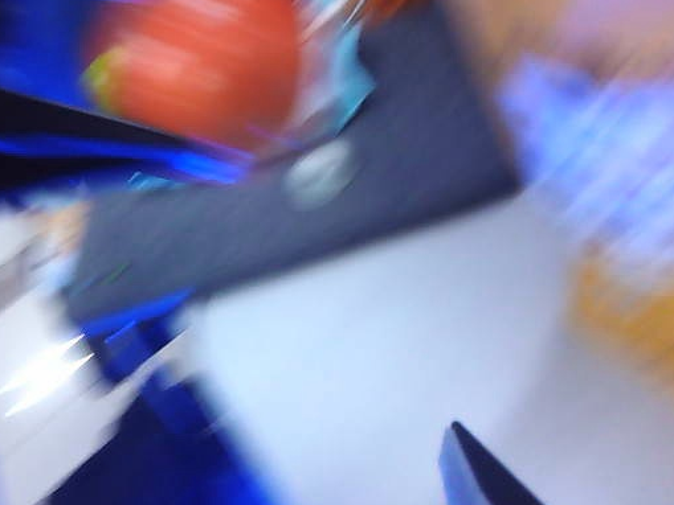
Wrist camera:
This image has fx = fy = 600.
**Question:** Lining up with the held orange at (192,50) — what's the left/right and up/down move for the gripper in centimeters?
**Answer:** left by 1.5 centimeters, up by 2.7 centimeters

